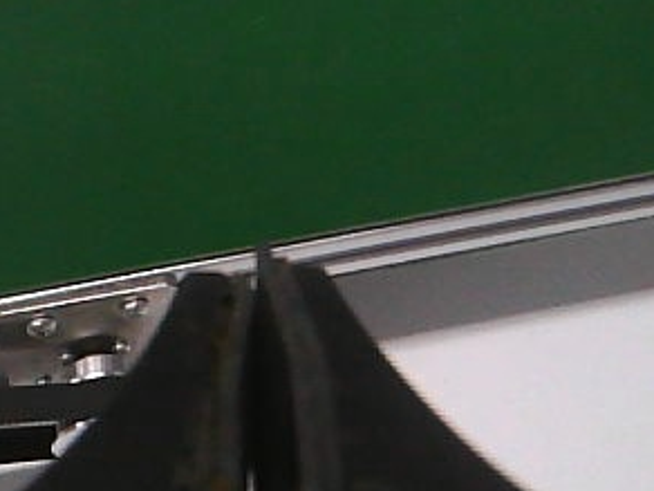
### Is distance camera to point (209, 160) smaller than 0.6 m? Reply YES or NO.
YES

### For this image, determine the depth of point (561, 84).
about 0.330 m

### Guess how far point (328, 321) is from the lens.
about 0.105 m

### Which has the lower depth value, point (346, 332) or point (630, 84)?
point (346, 332)

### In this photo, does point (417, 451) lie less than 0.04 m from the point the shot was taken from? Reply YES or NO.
NO

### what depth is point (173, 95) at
about 0.319 m

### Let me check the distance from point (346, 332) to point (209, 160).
about 0.210 m

